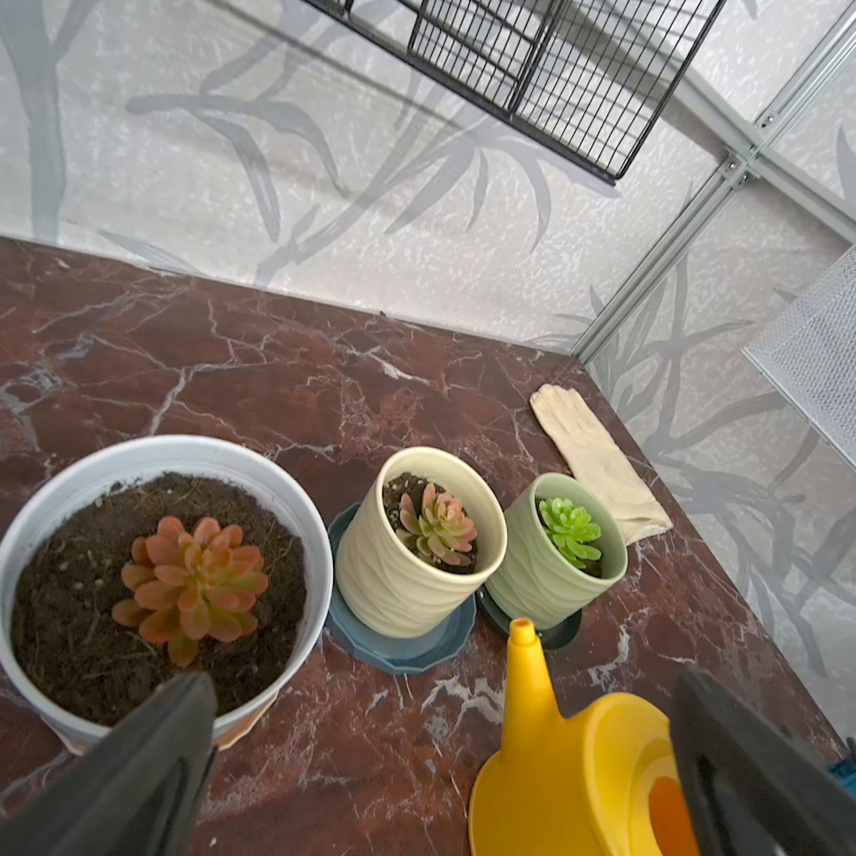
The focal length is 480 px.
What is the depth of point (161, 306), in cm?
46.0
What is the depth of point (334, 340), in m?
0.560
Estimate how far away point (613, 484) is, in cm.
65.5
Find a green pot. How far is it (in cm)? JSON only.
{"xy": [543, 590], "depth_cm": 38.8}
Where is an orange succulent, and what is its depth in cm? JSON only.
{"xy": [195, 578], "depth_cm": 21.5}
